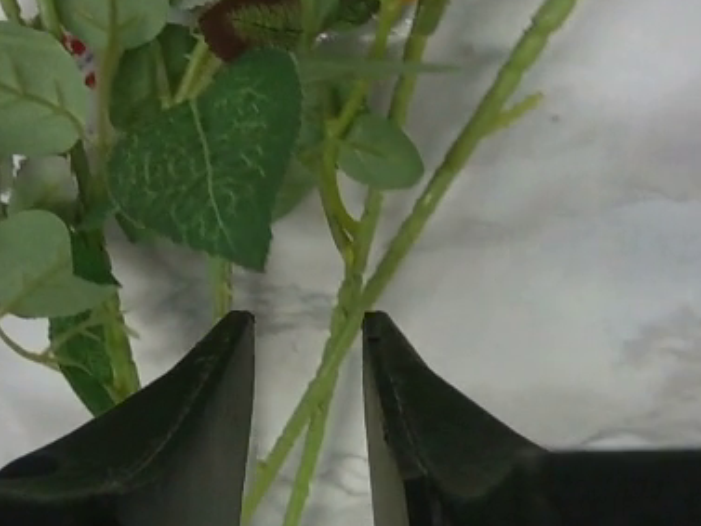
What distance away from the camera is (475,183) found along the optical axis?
18.9cm

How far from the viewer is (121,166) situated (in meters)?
0.116

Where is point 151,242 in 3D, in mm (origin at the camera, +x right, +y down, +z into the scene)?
(-60, -6, 220)

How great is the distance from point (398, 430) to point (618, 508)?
0.055 metres

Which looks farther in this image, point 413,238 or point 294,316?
point 294,316

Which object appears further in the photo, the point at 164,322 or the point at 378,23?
the point at 164,322

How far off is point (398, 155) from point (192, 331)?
9.8cm

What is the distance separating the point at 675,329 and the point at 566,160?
51mm

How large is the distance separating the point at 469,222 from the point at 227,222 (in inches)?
3.95

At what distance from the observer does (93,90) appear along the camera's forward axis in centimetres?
16.8

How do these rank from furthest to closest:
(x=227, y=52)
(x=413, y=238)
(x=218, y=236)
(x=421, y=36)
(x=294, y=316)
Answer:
(x=294, y=316) → (x=413, y=238) → (x=421, y=36) → (x=227, y=52) → (x=218, y=236)

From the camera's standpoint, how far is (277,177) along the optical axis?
0.353ft

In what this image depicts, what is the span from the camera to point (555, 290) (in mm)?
191

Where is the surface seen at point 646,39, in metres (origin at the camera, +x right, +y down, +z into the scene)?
(0.069, -0.052, 0.168)

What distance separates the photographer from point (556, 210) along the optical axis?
185 millimetres

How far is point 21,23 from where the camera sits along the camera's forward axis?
0.176 metres

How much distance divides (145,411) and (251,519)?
159 millimetres

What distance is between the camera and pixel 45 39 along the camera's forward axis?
0.537 feet

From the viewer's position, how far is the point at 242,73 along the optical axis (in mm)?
120

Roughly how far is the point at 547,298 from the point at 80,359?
124 millimetres

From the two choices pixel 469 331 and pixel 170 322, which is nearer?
pixel 469 331

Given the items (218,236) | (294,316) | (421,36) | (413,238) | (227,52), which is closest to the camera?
(218,236)

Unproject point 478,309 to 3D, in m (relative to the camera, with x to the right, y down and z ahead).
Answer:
(0.034, 0.012, 0.198)
